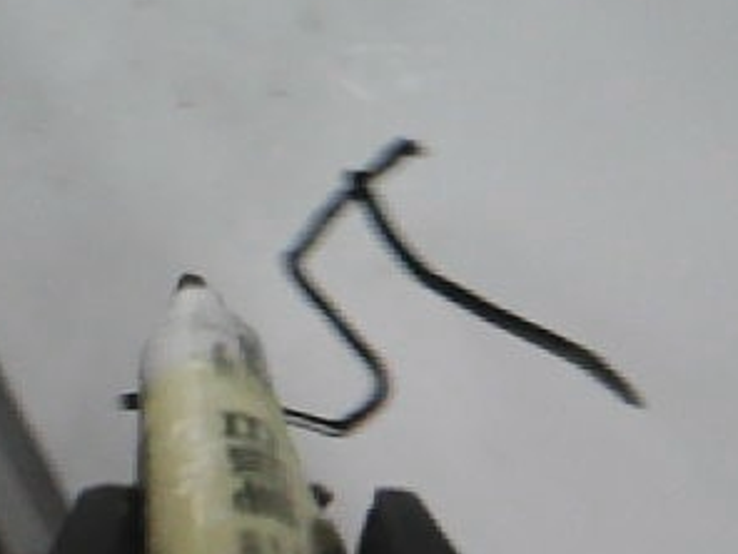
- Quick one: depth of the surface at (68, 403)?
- 237mm
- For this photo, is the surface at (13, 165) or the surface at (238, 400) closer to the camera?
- the surface at (238, 400)
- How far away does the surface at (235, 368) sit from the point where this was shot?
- 121mm
